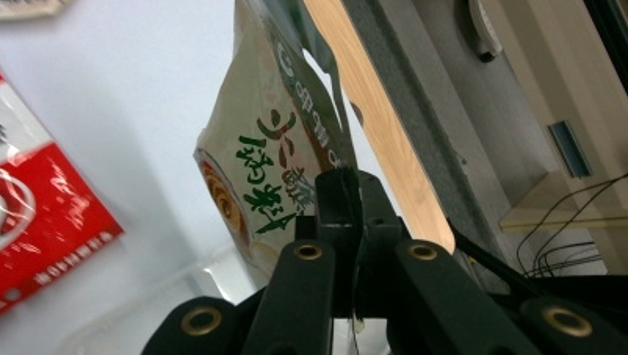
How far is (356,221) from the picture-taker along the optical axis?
82mm

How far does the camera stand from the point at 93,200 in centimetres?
28.1

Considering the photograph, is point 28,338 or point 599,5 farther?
point 599,5

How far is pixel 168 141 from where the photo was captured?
1.072 feet

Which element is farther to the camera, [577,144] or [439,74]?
[439,74]

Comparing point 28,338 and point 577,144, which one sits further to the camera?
point 577,144

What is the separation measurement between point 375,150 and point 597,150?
1075 mm

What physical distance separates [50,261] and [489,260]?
1308mm

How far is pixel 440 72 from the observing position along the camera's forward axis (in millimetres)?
1522

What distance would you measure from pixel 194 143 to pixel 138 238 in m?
0.103

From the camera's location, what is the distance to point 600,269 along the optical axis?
138.3cm

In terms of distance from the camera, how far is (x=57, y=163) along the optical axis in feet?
0.913

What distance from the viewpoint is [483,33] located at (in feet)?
5.312

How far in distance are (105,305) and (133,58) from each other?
0.226 meters

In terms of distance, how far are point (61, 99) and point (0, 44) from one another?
0.198 feet

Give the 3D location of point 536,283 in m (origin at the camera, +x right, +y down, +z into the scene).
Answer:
(0.747, 0.358, 1.136)

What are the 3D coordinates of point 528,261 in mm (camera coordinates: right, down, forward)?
(953, 376, 1503)

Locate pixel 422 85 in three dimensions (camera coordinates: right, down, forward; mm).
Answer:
(461, -395, 1446)

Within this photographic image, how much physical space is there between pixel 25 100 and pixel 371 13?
136.7 centimetres

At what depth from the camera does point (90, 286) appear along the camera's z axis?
0.900 ft

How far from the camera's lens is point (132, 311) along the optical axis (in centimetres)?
28.5

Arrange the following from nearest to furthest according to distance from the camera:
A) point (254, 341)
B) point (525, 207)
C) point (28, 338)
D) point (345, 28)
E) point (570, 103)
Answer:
point (254, 341)
point (28, 338)
point (345, 28)
point (570, 103)
point (525, 207)

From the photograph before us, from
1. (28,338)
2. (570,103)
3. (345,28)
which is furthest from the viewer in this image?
(570,103)
